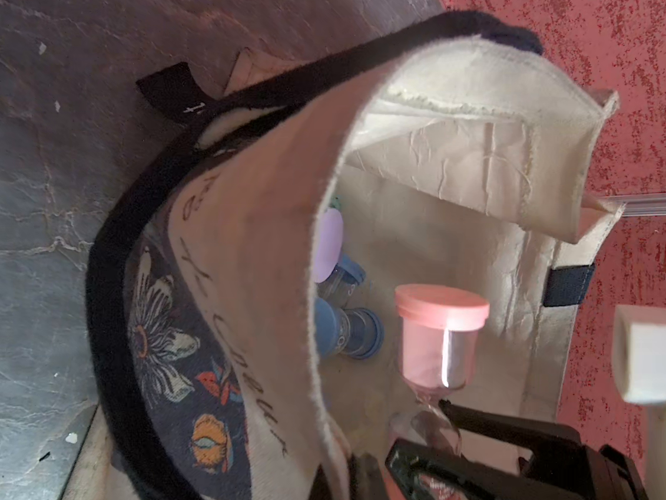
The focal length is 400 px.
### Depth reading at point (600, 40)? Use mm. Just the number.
542

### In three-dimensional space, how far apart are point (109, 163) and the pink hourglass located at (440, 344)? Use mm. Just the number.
221

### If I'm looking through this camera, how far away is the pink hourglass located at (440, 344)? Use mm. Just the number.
191

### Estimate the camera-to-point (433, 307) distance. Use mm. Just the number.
188

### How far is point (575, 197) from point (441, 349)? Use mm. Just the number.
98

